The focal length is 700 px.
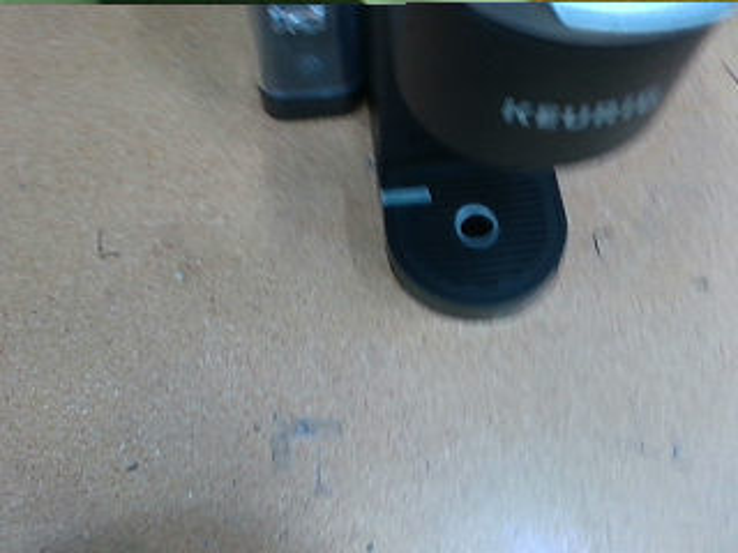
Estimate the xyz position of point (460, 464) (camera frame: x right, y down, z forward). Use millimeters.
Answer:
(48, 115, 432)

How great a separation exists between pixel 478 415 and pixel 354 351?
3.50 inches

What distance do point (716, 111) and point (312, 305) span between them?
0.34 meters

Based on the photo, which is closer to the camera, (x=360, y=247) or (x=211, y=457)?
(x=211, y=457)

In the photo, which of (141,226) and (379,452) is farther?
(141,226)

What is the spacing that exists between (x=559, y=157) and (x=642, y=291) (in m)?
0.23

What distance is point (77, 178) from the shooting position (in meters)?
0.51

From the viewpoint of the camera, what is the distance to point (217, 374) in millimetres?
451

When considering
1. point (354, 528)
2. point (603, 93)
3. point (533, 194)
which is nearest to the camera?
point (603, 93)

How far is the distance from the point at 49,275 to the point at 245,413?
16.6 cm

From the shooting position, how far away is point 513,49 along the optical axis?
0.741 ft

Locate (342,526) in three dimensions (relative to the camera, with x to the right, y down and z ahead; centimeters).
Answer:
(-2.2, 14.8, 41.8)

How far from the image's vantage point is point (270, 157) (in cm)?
51.3

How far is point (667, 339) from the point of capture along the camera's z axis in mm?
463

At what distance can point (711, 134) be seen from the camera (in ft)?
1.72

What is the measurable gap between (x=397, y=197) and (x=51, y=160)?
0.25 m

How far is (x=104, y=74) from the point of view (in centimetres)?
54.0

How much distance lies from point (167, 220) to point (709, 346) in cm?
37.3

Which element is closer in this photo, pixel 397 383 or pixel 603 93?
pixel 603 93

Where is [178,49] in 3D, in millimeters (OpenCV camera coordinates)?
(-156, -175, 550)

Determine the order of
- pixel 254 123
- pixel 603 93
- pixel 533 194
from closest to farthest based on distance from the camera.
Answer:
pixel 603 93 → pixel 533 194 → pixel 254 123

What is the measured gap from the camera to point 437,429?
43.9 cm

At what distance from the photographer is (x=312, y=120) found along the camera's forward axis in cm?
52.6
